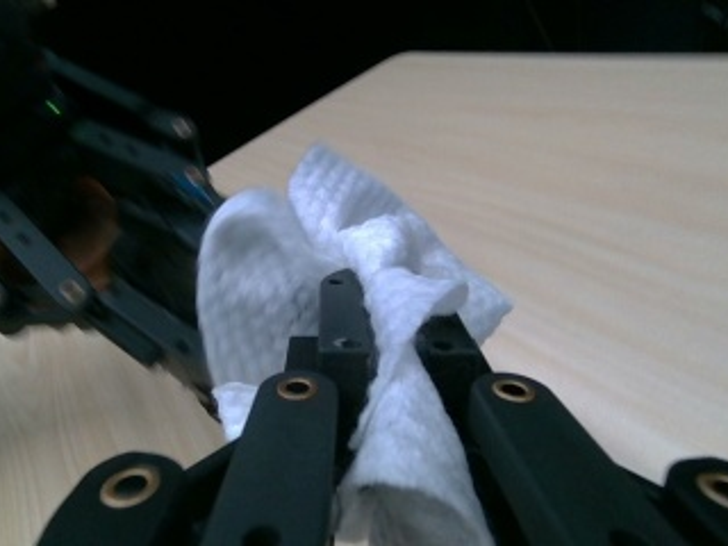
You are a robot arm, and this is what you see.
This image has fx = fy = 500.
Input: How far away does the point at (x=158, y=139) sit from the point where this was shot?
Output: 169 millimeters
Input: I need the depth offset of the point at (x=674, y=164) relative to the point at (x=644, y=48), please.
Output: -945 millimeters
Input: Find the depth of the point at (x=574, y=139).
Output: 364 millimeters
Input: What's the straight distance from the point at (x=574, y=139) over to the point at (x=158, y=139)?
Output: 299 millimeters
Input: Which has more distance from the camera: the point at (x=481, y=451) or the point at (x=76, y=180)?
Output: The point at (x=76, y=180)
